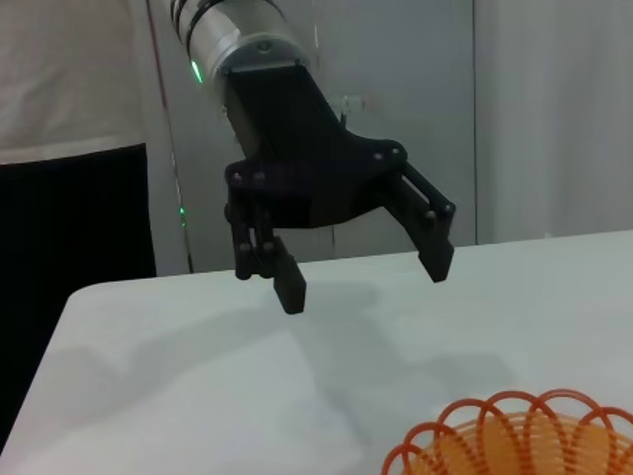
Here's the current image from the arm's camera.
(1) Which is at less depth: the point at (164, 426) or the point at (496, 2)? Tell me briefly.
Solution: Pretty sure it's the point at (164, 426).
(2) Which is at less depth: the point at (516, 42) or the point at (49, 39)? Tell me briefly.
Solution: Pretty sure it's the point at (49, 39).
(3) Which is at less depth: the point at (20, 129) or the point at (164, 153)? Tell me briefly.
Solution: Pretty sure it's the point at (20, 129).
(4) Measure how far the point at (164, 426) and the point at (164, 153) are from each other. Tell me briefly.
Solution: ~1.50 meters
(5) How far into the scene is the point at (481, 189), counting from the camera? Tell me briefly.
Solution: The point at (481, 189) sits about 2.08 meters away.
